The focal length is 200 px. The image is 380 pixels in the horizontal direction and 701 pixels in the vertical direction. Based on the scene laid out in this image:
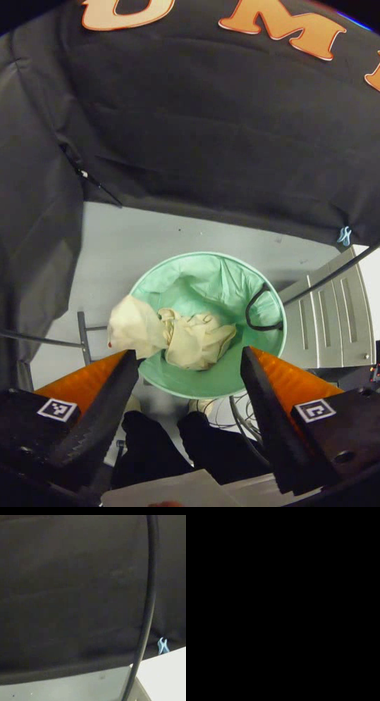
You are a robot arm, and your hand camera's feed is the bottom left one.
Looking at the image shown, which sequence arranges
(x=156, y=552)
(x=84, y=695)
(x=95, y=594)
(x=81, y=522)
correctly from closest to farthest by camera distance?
(x=156, y=552) → (x=81, y=522) → (x=95, y=594) → (x=84, y=695)

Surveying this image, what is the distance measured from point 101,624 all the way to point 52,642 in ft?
0.868

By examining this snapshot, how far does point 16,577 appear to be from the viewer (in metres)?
0.685

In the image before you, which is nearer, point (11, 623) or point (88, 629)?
point (11, 623)

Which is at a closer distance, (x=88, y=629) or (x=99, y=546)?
(x=99, y=546)

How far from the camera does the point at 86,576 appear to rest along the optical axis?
0.799 m

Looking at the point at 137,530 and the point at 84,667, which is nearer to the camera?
the point at 137,530

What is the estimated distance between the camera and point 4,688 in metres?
1.028

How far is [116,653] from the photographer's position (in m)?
1.140

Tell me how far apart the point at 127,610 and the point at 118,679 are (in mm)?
567

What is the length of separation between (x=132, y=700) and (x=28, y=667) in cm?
62.1

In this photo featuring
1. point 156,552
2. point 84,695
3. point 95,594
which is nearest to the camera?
point 156,552

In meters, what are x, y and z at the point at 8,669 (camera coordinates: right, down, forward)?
(-0.437, 0.364, 0.917)

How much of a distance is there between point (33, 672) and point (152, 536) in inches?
39.17

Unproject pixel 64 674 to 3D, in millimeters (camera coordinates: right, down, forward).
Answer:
(-161, 449, 1111)

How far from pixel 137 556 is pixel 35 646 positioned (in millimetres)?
675

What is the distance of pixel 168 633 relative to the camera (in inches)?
48.42

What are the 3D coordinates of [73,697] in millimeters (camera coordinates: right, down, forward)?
(-97, 610, 1075)

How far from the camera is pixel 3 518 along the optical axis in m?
0.555

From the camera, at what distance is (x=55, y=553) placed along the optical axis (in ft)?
2.285

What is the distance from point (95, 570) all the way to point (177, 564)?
0.482m

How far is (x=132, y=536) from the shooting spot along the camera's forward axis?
790 mm

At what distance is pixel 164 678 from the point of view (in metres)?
0.556
